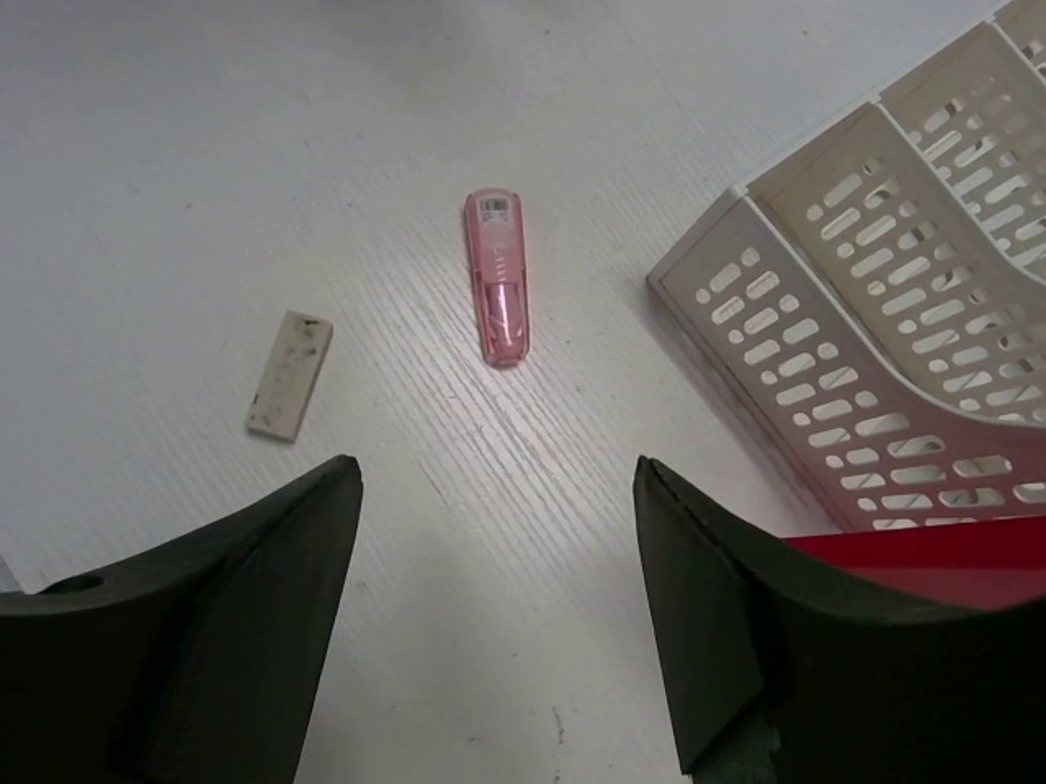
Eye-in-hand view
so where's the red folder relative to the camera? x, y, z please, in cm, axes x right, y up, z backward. (10.8, -3.6, -15.5)
